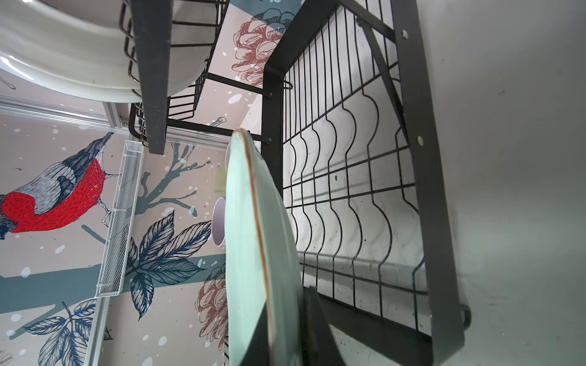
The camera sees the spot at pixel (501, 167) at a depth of 16.0 cm.
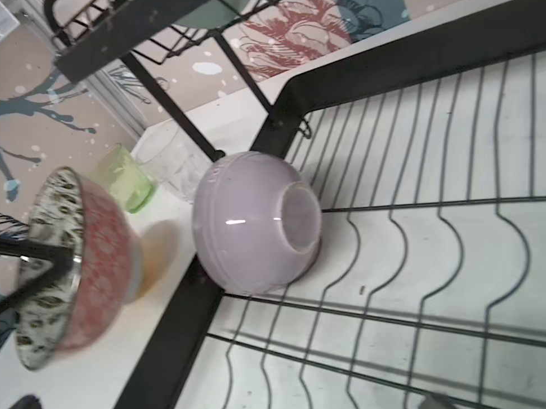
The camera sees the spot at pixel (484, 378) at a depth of 22.9 cm.
